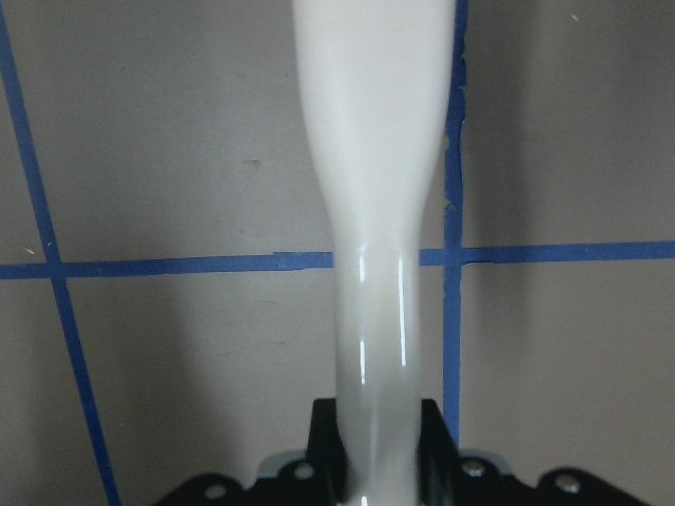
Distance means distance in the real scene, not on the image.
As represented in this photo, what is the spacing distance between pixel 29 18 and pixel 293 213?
171 millimetres

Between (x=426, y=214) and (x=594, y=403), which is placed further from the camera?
(x=594, y=403)

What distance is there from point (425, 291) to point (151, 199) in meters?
0.166

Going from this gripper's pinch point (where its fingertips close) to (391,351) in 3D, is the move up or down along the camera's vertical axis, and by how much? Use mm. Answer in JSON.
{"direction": "up", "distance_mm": 33}

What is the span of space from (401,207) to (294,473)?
6.8 centimetres

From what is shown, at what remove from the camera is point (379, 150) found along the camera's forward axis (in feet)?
0.391

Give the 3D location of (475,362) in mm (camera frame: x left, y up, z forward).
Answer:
(-82, -65, 294)

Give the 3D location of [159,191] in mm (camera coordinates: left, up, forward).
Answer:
(102, 36, 278)

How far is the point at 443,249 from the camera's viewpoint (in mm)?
273

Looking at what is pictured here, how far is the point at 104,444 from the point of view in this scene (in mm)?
339

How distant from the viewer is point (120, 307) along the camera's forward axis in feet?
0.998

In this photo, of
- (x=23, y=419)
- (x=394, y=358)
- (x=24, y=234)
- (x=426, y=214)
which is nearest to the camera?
(x=394, y=358)

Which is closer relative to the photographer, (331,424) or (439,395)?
(331,424)

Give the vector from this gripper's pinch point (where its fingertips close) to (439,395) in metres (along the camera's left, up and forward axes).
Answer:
(-0.050, -0.030, 0.143)

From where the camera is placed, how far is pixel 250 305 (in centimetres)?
29.5

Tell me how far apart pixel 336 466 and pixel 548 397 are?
213 millimetres

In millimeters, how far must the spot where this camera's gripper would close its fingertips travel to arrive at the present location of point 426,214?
139

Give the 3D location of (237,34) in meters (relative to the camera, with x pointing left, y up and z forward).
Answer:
(0.051, 0.112, 0.248)

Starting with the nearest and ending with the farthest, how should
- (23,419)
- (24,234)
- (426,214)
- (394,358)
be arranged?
(394,358) < (426,214) < (24,234) < (23,419)

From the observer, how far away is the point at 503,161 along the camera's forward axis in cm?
25.6

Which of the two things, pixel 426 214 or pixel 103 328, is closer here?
pixel 426 214

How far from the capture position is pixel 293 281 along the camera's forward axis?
0.288 metres

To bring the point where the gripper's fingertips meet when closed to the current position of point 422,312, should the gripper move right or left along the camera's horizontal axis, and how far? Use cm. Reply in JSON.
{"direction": "right", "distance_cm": 3.7}

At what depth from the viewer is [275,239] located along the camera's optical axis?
0.921 ft

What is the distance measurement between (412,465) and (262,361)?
18.9cm

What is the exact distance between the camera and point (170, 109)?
263mm

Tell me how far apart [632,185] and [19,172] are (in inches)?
13.32
